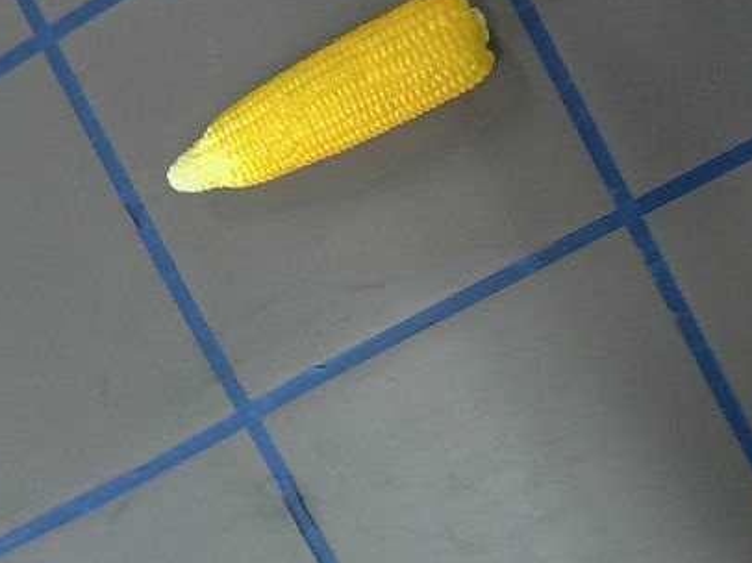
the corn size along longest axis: 7.3 inches
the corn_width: 1.9 inches
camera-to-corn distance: 16.6 inches
